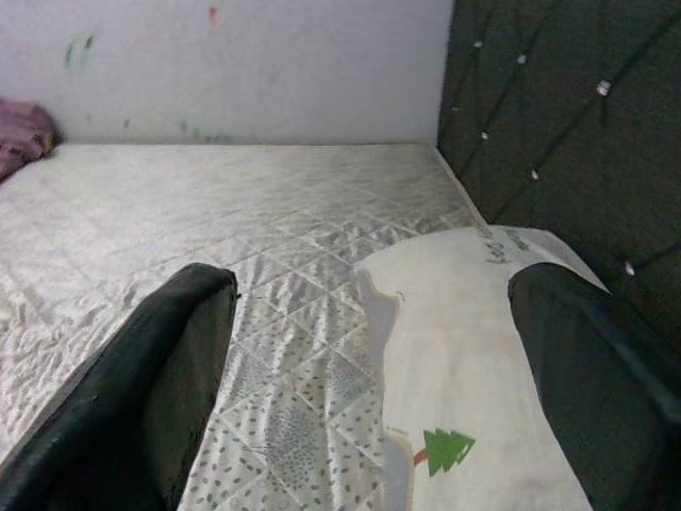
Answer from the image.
Q1. Depth reading at point (18,171)?
A1. About 120.1 cm.

Q2. is point (623,135) behind point (381,197) depth-wise
A2. No.

Q3. depth from camera for point (392,358)
A3. About 49.3 cm.

